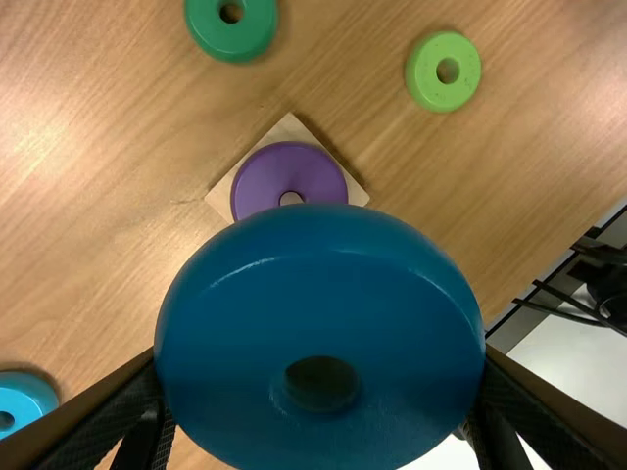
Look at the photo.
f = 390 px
Q: How far into the scene is the surface at (403, 146), counting from the camera?
A: Depth: 28.9 cm.
Q: How far into the scene is the surface at (136, 58), counting from the camera?
A: Depth: 25.0 cm.
Q: How far into the scene is the surface at (342, 60), counting from the camera?
A: Depth: 26.9 cm.
Q: How far into the scene is the surface at (598, 164), counting from the camera?
A: Depth: 31.6 cm.
Q: How far into the scene is the surface at (574, 158), counting from the camera?
A: Depth: 31.1 cm.
Q: How far into the scene is the surface at (363, 338), counting from the camera?
A: Depth: 6.7 cm.
Q: need distance the surface at (598, 164) to the surface at (574, 158)
A: Around 2.4 cm, point to point.
